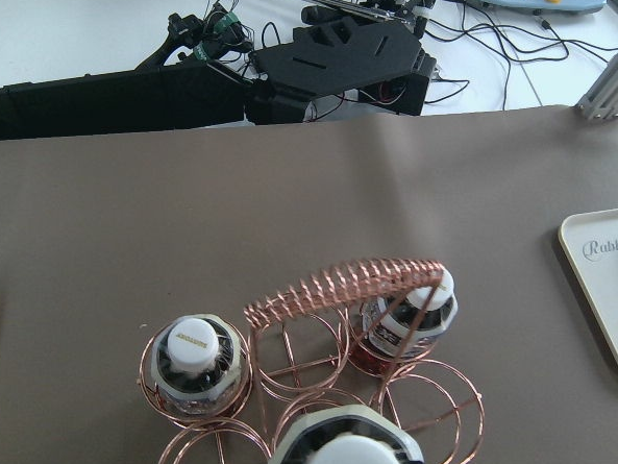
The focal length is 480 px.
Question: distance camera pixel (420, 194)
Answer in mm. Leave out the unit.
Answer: 634

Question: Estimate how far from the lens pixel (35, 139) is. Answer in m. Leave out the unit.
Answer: 0.633

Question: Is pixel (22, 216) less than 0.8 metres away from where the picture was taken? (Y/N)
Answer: Y

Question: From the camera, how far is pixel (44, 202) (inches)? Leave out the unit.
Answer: 23.1

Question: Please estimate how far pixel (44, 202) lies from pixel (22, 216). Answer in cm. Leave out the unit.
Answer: 2.8

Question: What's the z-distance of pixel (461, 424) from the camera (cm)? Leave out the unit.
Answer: 49.6

